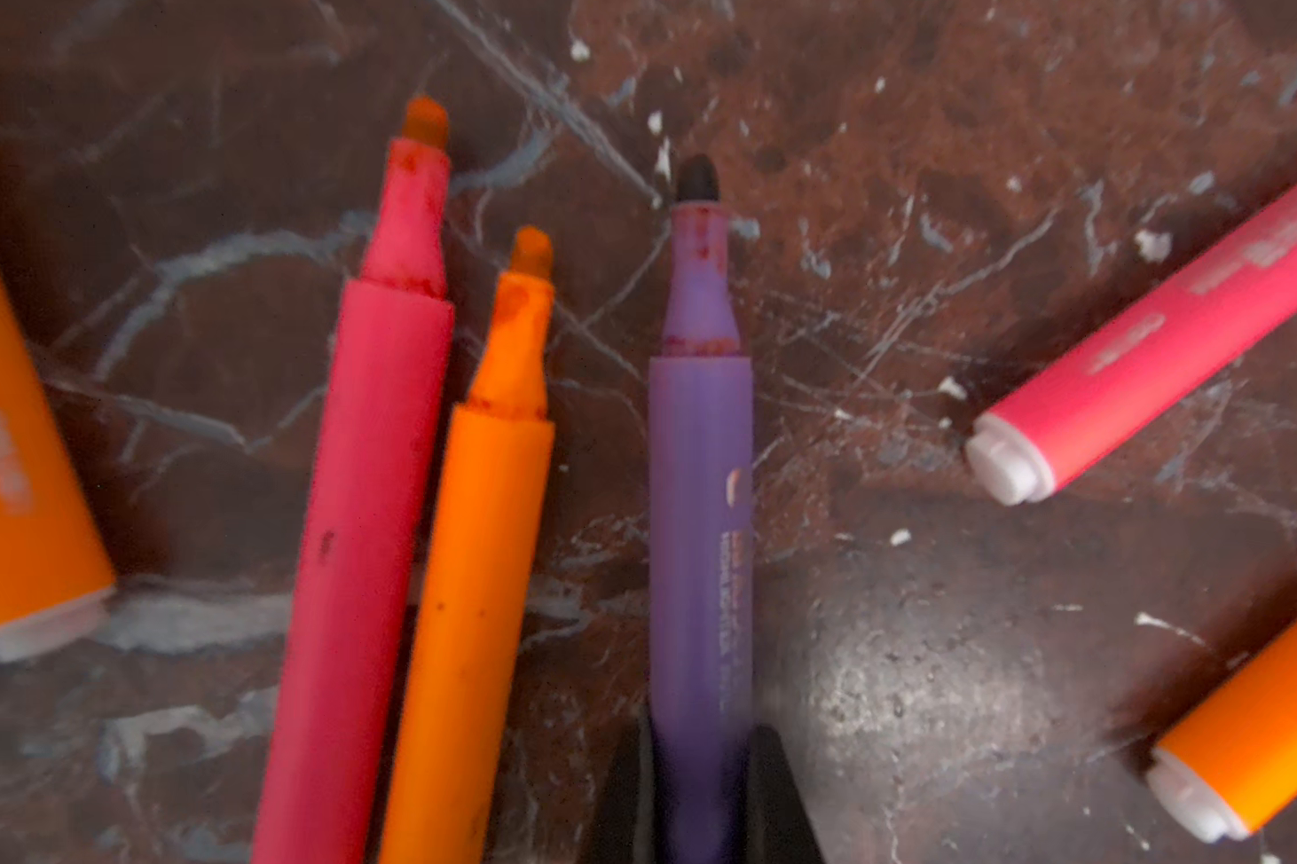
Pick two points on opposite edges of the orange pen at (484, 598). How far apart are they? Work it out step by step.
Real size ~ 1.5 cm
Edge pixels: (423, 588), (524, 606)
Size in pixels = sqrt((524 - 423)**2 + (606 - 588)**2) = 103 px
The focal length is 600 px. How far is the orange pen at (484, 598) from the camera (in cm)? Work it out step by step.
Distance = focal length * real size / size in pixels = 600 * 1.5 / 103 = 8.7 cm
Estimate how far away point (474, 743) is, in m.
0.091
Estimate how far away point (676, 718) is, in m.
0.082
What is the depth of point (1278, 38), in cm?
10.2
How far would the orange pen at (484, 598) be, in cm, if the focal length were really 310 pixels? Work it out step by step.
Distance = focal length * real size / size in pixels = 310 * 1.5 / 103 = 4.5 cm
